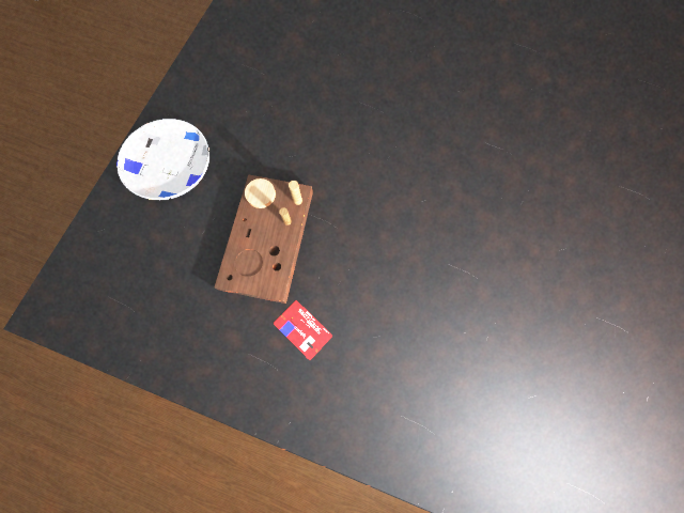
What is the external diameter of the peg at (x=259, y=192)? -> 51 millimeters.
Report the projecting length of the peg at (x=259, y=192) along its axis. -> 11 millimeters.
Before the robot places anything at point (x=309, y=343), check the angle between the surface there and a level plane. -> 0 deg.
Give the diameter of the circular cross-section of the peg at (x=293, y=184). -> 16 millimeters.
